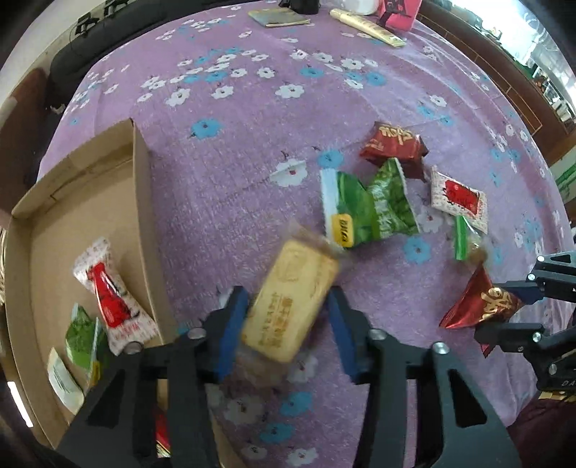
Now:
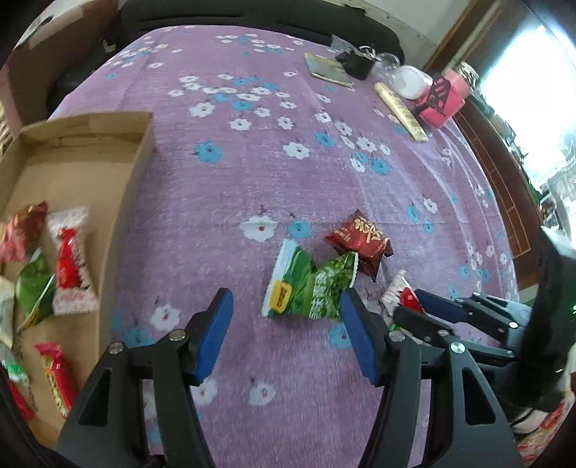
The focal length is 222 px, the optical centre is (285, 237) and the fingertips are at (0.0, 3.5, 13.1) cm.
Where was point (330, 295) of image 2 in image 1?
[391, 209]
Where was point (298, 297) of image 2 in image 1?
[363, 222]
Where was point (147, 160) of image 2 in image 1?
[147, 164]
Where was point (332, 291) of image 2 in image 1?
[391, 204]
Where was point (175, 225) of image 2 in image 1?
[203, 208]
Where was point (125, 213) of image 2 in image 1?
[147, 222]
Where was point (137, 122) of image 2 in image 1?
[121, 134]
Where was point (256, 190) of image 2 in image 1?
[270, 140]
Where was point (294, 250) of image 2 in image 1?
[336, 177]
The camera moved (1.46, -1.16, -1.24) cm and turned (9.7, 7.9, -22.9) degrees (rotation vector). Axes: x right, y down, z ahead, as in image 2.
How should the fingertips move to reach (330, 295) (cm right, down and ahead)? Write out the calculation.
In image 1: (391, 209)
Lens distortion: too large to triangulate
Depth by eye ~ 13.3 cm
Right of the camera ~ 2.8 cm
Down from the camera ~ 3.7 cm
From the fingertips = (right, down, depth) - fingertips = (2.8, 3.7, 13.3) - (0.0, 3.5, 13.1) = (2.8, 0.2, 0.2) cm
Would the fingertips close on that exact spot? maybe
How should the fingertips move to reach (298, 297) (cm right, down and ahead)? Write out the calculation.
In image 1: (363, 222)
Lens distortion: too large to triangulate
Depth by eye ~ 13.1 cm
Right of the camera ~ 0.8 cm
Down from the camera ~ 3.7 cm
From the fingertips = (right, down, depth) - fingertips = (0.8, 3.7, 13.1) - (0.0, 3.5, 13.1) = (0.8, 0.2, 0.0) cm
Would the fingertips close on that exact spot? yes
